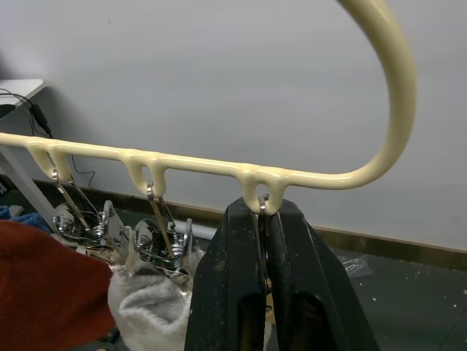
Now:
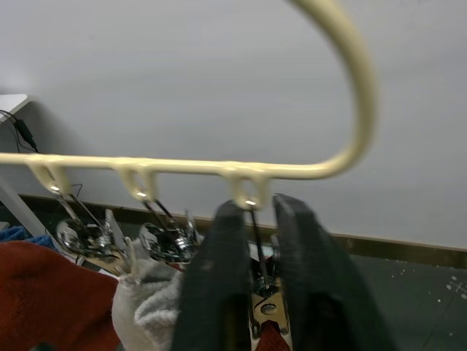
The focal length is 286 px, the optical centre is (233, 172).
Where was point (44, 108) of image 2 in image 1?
[60, 94]
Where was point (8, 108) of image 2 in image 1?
[24, 93]
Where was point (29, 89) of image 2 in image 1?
[45, 75]
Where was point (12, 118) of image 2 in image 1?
[28, 102]
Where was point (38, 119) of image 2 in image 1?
[53, 105]
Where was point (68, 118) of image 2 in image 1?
[82, 105]
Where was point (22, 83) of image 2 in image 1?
[38, 68]
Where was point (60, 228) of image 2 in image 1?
moved
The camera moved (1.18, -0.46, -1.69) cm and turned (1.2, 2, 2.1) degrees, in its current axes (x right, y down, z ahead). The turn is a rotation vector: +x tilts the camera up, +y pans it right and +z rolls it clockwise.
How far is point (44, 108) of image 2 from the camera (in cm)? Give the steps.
Match in image 1: (60, 94)
Lens distortion: small
With the camera's turn undone = (60, 94) rotated by (-1.2, -2, -2.1) degrees = (44, 105)
Disparity in y = 105 - 108 = -3 px, too small to triangulate
Estimated depth: about 92.3 cm
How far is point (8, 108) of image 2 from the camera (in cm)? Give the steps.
Match in image 1: (24, 93)
Lens distortion: too large to triangulate
Estimated depth: about 84.0 cm
